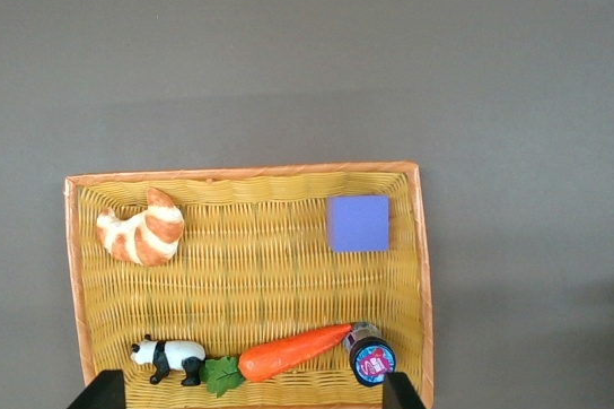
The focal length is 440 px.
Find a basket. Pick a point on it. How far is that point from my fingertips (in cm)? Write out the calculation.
Where the fingertips would meet: at (253, 397), depth ≈ 16.4 cm
Basket: at (253, 277), depth ≈ 54.5 cm
Ahead = object depth − fingertip depth = 54.5 − 16.4 = 38.1 cm
Right of the fingertips ≈ -2.4 cm
Down from the fingertips ≈ -0.6 cm
Total distance = √(ahead² + right² + down²) = √(38.1² + (-2.4)² + (-0.6)²) = 38.2 cm
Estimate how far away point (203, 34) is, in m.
0.536
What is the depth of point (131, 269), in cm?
54.3
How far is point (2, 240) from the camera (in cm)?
55.0
